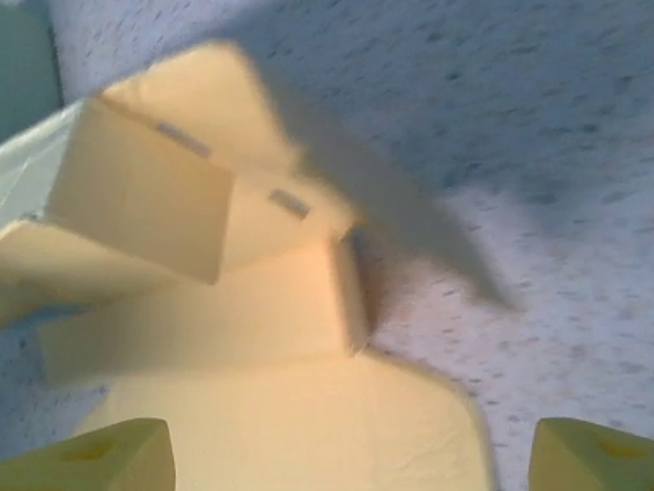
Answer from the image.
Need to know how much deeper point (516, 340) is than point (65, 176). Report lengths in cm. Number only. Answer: 6.0
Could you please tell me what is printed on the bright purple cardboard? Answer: The cardboard isn't purple; it's tan.
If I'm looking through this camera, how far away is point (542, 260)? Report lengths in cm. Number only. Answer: 19.4
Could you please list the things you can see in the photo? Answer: Open cardboard box, two gripper fingers, speckled surface
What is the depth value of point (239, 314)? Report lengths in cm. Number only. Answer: 24.1
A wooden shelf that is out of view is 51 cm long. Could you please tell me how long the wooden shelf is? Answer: The wooden shelf is 51 cm long.
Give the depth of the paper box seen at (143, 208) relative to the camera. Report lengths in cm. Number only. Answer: 15.2
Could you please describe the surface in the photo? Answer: A pale, speckled surface with dark flecks
